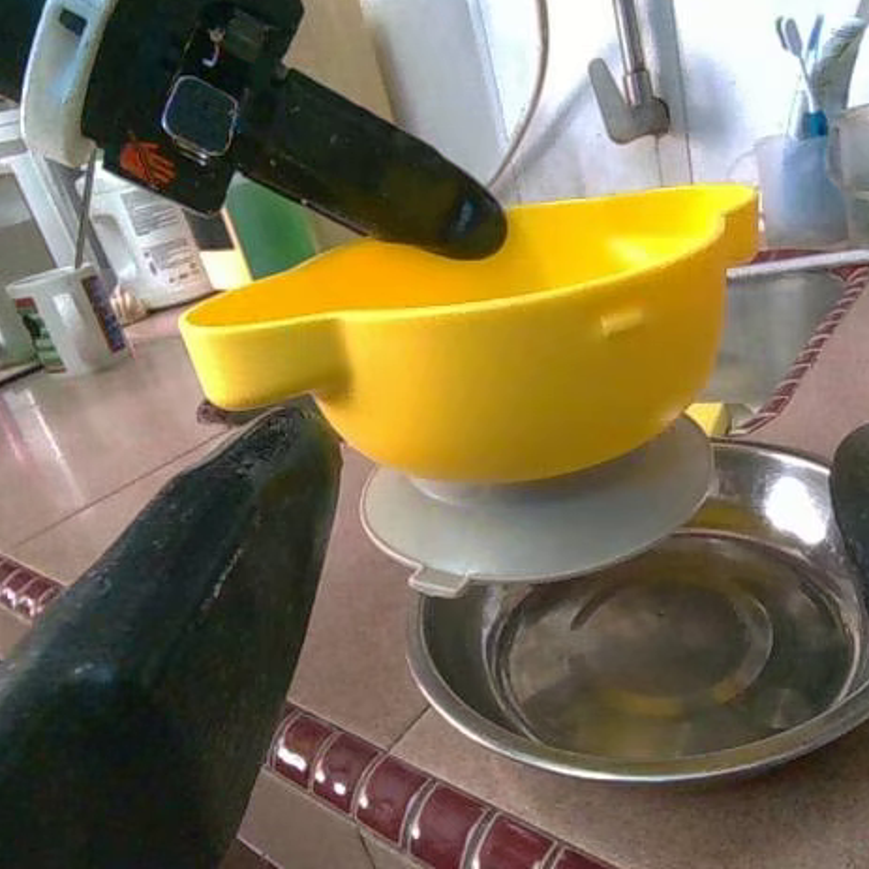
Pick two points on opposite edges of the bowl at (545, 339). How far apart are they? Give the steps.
Actual size ≈ 10.4 cm
Edges: (235, 409), (723, 300)
Size in the image = √((723 - 235)² + (409 - 300)²) = 500 px
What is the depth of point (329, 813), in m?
0.199
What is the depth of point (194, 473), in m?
0.072
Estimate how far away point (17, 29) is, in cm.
16.0
